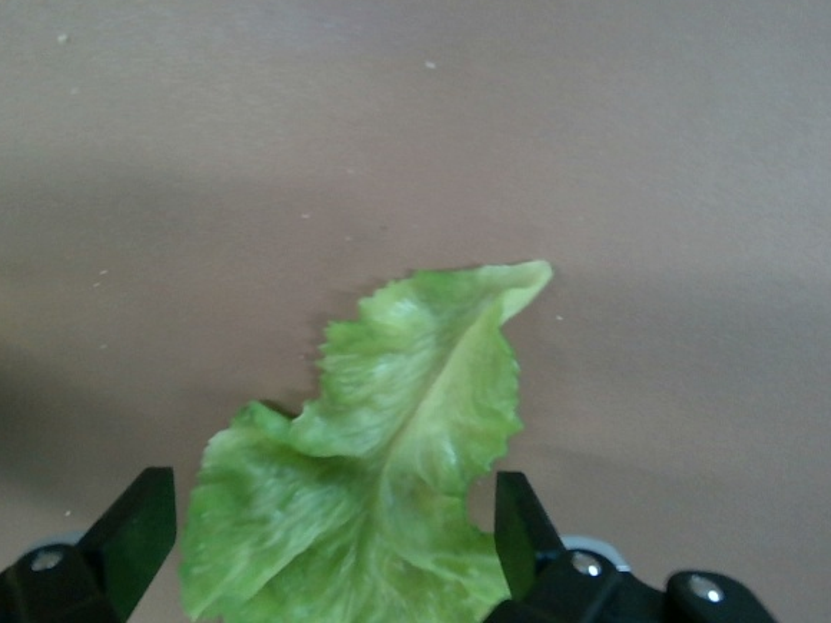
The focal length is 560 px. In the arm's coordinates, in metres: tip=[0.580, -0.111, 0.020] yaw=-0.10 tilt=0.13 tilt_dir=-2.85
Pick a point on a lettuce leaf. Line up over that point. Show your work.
Lettuce leaf: pixel (330, 512)
Going straight down, the gripper lands at: (345, 466)
Offset right in the image ≈ -0.005 m
Offset up in the image ≈ -0.015 m
Image right, in the arm's axes = (cos(yaw), sin(yaw)) = (cos(-0.10), sin(-0.10)) = (0.995, -0.100)
Image up, in the arm's axes = (-sin(yaw), cos(yaw)) = (0.100, 0.995)
Move = offset right × image right + offset up × image up = -0.005 × (0.995, -0.100) + (-0.015) × (0.100, 0.995) = (-0.006, -0.014) m
New position = tip + move = (0.580, -0.111) + (-0.006, -0.014) = (0.574, -0.125) m
Length of the move = √((-0.006)² + (-0.014)²) = 0.015 m
Lined up to begin with (within 0.02 m)? 0.015 < 0.02, so yes
